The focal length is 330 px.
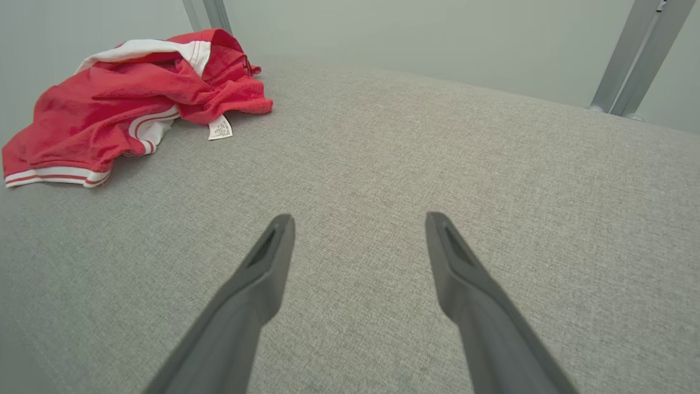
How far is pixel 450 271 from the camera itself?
0.083 m

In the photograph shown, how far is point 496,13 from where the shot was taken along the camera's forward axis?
1.966ft

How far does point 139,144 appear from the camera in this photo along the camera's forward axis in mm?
326

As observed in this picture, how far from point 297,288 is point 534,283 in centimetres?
15.1

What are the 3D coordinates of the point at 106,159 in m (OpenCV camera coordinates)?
(-0.227, -0.035, 0.299)

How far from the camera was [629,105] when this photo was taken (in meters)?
0.576

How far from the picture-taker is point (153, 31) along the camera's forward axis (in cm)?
77.7

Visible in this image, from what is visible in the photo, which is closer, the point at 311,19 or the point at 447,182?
the point at 447,182

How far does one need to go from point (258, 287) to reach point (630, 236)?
0.258 meters

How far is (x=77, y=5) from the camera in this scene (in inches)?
24.57

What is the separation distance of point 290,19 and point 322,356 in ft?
2.867

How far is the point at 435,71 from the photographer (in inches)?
28.63

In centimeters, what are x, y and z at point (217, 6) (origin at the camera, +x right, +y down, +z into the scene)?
(-37.8, -54.4, 91.7)

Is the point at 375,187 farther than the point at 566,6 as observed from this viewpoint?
No

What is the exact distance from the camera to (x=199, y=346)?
6.3 centimetres

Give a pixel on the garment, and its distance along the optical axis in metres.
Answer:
(108, 111), 0.323 metres

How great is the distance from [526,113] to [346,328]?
307 millimetres
